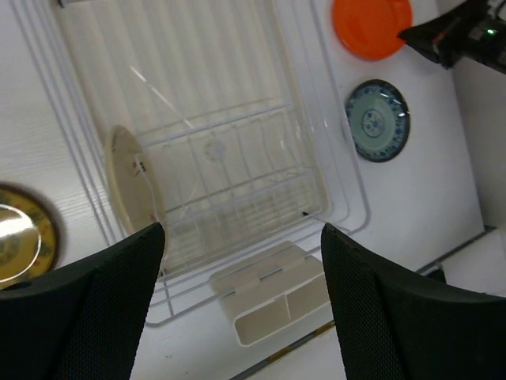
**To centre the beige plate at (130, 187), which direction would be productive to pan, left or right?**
Left.

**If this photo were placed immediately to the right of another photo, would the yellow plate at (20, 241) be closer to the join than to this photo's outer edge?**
Yes.

